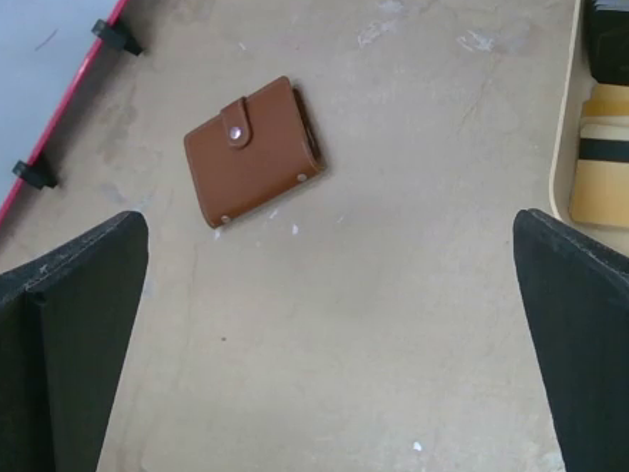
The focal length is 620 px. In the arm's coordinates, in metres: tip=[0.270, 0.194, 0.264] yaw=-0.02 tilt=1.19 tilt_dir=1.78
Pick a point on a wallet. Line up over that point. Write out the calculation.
Wallet: pixel (250, 150)
Where the gripper would land: (541, 271)
Error right in the picture ≈ -0.198 m
Error up in the picture ≈ 0.092 m
Picture right, in the arm's axes = (cos(yaw), sin(yaw)) = (cos(-0.02), sin(-0.02)) = (1.000, -0.020)
Picture up, in the arm's axes = (-sin(yaw), cos(yaw)) = (0.020, 1.000)
Move = error right × picture right + error up × picture up = -0.198 × (1.000, -0.020) + 0.092 × (0.020, 1.000) = (-0.196, 0.096) m
Target = tip + move = (0.270, 0.194) + (-0.196, 0.096) = (0.074, 0.290) m
Distance to move = √((-0.196)² + 0.096²) = 0.218 m
Already lined up (within 0.02 m)? 0.218 ≥ 0.02, so no
